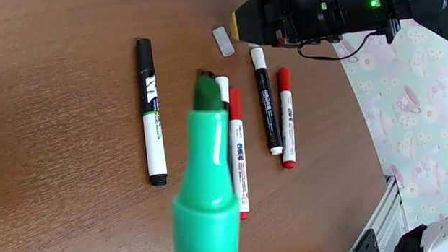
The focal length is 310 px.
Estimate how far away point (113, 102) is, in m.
0.267
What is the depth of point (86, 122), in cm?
24.7
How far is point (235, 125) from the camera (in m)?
0.329
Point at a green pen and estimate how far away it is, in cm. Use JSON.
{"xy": [207, 215], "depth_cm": 5.9}
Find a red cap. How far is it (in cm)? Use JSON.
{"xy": [235, 92], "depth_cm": 34.5}
